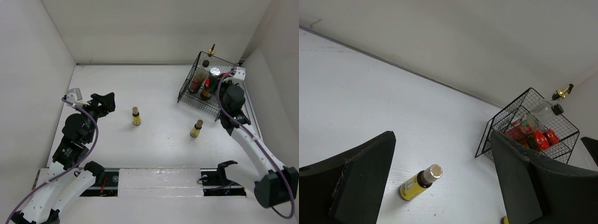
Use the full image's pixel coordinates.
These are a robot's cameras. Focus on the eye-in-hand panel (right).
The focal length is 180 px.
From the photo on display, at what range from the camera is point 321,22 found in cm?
55.7

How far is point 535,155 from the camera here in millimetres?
94

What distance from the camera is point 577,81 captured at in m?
0.880

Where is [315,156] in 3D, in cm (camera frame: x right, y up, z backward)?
(-28.5, -8.8, -38.2)

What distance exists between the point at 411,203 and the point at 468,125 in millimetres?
371

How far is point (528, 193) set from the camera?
0.283 feet

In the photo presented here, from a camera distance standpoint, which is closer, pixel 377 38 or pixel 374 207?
pixel 374 207

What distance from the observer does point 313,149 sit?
1.270 ft

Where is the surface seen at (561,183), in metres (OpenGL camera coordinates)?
(0.038, -0.024, -0.062)

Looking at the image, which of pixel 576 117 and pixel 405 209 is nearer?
pixel 405 209

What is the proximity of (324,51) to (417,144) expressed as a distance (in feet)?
1.311

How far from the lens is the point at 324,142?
406 mm

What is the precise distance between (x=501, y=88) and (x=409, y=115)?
19.18 inches

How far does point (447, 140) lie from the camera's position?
61.1cm

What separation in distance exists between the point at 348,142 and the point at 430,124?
255mm

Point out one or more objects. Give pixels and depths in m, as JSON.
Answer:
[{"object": "basket", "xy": [485, 140], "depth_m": 0.698}]

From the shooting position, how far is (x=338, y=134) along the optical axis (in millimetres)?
432

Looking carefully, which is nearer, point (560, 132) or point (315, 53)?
point (315, 53)
